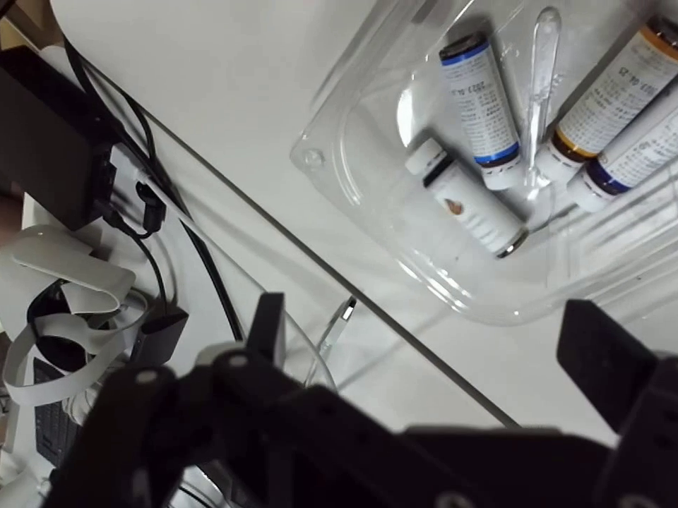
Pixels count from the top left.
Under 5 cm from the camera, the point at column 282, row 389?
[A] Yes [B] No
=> [B]
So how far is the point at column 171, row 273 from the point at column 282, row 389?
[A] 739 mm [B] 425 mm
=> [B]
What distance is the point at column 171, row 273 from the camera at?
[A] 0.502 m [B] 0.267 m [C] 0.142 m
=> [A]
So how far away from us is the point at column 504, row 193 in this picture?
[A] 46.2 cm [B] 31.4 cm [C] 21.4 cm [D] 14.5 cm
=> [B]
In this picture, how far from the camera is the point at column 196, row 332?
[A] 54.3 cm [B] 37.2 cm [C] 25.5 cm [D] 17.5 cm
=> [A]
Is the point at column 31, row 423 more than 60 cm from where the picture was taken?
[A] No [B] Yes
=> [B]
